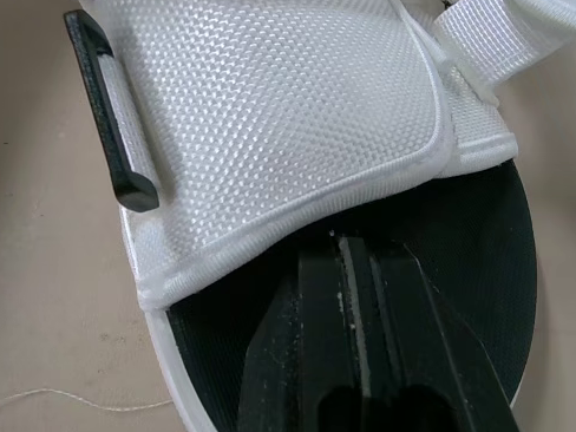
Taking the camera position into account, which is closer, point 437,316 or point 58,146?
point 437,316

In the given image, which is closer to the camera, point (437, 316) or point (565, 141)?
point (437, 316)

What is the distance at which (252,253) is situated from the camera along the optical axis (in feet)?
0.261

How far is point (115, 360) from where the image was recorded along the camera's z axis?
0.364ft

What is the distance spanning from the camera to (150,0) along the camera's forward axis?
3.65 inches

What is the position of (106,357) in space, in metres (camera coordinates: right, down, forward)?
(-0.043, 0.033, 0.111)

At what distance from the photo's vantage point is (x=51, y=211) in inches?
5.04

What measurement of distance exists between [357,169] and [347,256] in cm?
1.6

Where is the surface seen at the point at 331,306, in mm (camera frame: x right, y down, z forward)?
(6, 13, 67)

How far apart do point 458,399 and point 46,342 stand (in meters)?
0.096

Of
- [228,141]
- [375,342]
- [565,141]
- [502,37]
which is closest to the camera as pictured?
[375,342]

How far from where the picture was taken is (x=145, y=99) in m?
0.089

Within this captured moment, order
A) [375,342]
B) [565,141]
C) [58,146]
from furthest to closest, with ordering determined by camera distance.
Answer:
1. [565,141]
2. [58,146]
3. [375,342]

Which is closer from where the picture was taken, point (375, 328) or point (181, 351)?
point (375, 328)

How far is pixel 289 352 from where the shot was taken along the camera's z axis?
0.204ft

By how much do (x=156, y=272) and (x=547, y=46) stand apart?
10.0 cm

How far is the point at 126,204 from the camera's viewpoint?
0.078 meters

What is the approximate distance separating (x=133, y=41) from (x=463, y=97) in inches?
3.00

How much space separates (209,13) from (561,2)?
0.076 metres

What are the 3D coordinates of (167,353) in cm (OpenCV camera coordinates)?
(-2.5, 2.8, 9.6)

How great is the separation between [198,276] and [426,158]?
0.048 m

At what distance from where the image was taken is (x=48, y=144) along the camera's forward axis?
139 mm

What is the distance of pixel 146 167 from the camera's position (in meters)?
0.081
